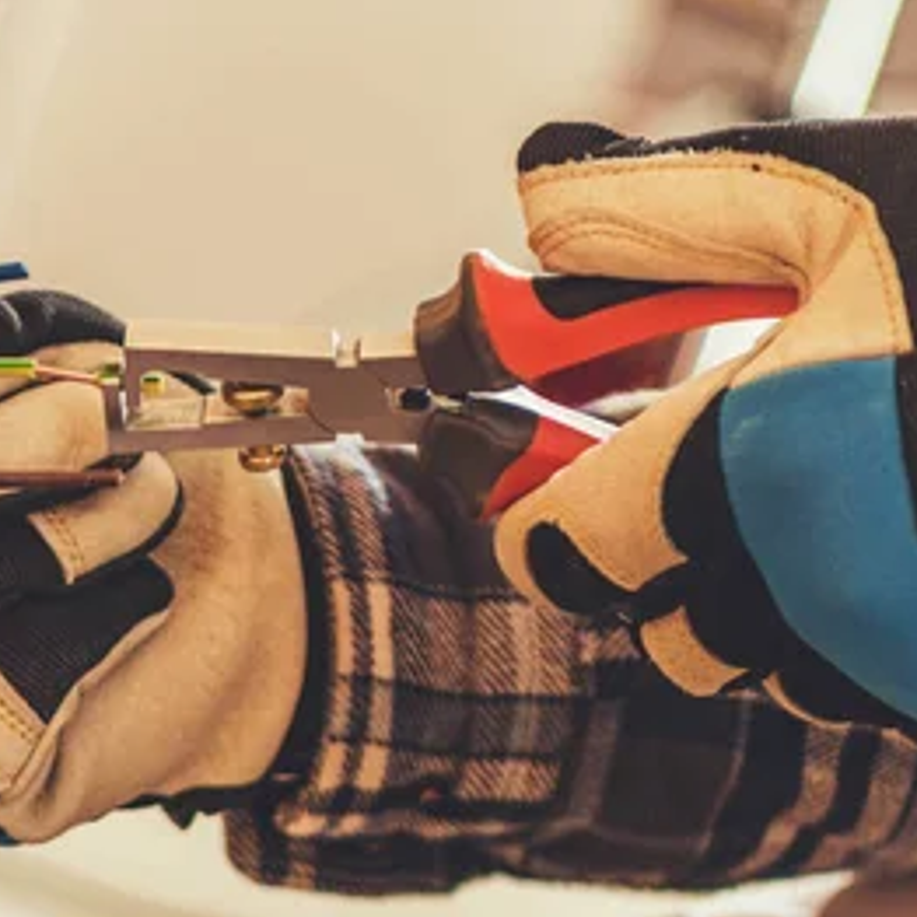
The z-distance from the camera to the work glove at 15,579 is 53.5cm.
